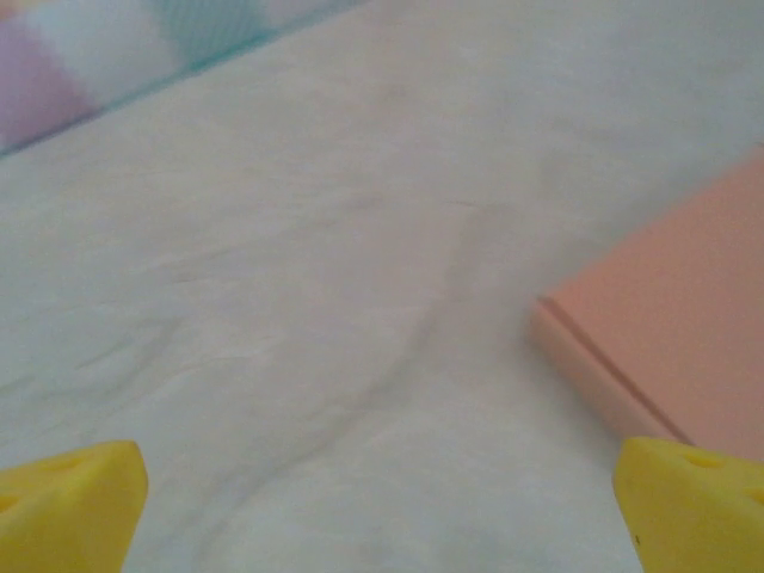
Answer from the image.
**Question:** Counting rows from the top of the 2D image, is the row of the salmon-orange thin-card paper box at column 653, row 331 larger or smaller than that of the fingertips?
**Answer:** Smaller.

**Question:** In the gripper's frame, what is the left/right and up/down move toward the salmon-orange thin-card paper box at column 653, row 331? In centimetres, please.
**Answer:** Right 11.7 centimetres, then down 3.1 centimetres.

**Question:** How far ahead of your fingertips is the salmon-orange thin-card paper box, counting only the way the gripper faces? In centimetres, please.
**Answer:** Around 10.1 centimetres.

